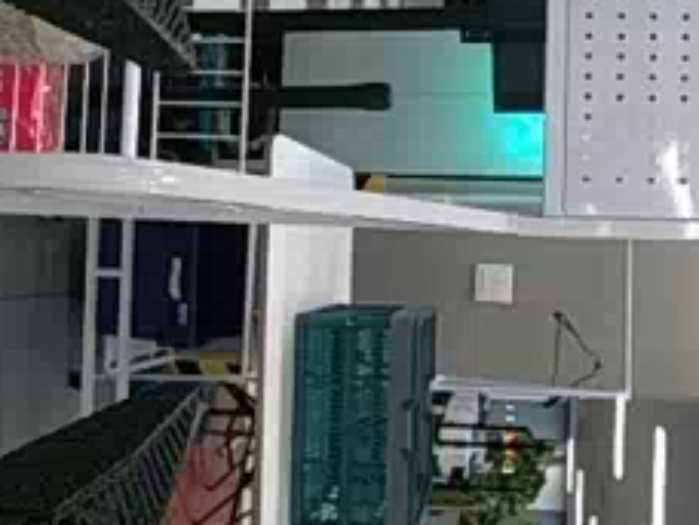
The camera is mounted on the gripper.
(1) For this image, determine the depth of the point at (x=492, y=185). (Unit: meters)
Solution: 2.194 meters.
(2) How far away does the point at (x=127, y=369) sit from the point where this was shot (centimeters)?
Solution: 185.7 centimeters.
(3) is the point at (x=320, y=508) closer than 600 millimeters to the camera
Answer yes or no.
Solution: No.
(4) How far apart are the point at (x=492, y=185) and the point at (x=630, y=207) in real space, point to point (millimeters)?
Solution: 1757 millimeters.
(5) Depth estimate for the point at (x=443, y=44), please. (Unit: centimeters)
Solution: 227.7 centimeters.
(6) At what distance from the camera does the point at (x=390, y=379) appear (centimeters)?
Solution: 130.9 centimeters.
